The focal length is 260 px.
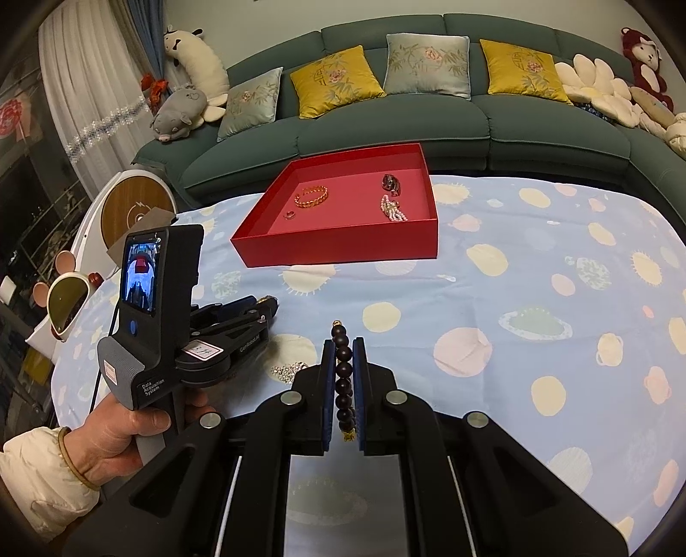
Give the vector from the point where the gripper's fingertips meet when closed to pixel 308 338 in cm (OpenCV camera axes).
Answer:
(-3.4, 2.0, 11.0)

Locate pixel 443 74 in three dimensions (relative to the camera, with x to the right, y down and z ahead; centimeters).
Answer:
(44.6, -90.9, 85.7)

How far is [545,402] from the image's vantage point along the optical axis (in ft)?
0.454

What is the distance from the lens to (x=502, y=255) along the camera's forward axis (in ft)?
0.814

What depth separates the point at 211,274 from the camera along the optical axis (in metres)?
0.355

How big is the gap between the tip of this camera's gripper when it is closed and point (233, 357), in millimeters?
79

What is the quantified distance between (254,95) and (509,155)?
4.211 ft

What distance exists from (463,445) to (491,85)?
4.483 ft

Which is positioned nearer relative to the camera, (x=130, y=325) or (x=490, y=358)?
(x=130, y=325)

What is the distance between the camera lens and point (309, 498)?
0.452 ft

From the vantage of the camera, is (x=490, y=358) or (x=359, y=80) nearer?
(x=490, y=358)

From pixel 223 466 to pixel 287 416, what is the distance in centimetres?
2.7

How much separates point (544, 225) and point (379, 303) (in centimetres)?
24.1

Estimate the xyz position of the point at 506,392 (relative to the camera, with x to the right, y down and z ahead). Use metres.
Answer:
(0.122, 0.085, 0.156)

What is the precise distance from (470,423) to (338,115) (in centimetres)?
112.3

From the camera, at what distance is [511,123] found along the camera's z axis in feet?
2.124

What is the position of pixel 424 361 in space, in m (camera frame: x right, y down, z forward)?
(0.065, 0.066, 0.196)

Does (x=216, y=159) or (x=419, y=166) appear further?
(x=216, y=159)

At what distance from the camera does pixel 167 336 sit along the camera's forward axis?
0.407ft

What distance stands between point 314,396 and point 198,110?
5.462 feet

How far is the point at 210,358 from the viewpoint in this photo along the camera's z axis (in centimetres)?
13.2

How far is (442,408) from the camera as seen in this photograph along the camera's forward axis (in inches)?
6.50

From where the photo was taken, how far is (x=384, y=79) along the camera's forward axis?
3.362ft

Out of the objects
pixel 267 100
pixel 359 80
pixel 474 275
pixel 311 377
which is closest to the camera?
pixel 311 377

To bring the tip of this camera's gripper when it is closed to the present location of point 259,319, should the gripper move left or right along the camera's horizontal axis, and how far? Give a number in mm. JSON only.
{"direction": "left", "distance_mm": 70}

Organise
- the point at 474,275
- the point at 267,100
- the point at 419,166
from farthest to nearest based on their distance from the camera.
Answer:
the point at 267,100 > the point at 419,166 > the point at 474,275

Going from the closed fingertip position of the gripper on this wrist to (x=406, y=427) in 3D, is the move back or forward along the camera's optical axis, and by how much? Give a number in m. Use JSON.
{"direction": "back", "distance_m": 0.063}
